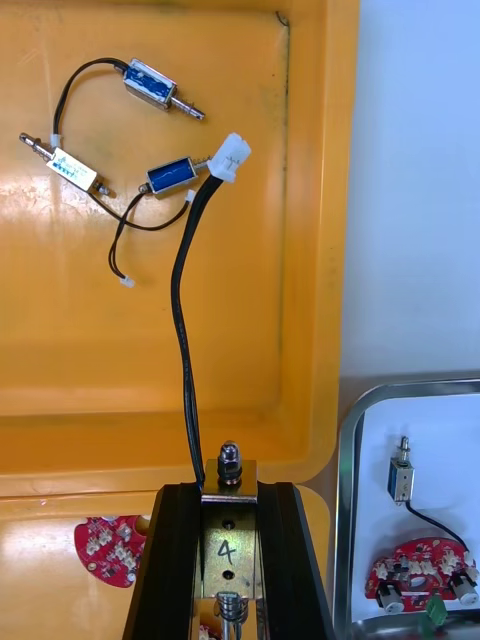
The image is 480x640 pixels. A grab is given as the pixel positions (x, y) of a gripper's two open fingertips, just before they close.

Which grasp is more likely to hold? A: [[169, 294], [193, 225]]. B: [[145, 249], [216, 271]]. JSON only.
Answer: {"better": "B", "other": "finger_hits_object"}

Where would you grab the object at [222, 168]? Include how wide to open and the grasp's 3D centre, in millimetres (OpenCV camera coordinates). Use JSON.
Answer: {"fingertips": [[150, 248], [215, 265]], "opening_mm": 26, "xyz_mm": [-19, -21, 158]}

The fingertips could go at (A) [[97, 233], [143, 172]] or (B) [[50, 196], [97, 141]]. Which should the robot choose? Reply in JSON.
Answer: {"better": "B", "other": "misses"}

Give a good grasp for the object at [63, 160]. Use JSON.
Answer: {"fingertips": [[51, 187], [86, 143]]}

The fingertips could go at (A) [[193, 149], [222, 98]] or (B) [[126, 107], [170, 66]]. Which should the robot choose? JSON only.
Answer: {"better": "B", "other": "slips"}

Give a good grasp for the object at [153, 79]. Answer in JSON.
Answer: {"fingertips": [[135, 115], [163, 59]]}

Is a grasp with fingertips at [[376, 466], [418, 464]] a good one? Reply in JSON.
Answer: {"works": true}

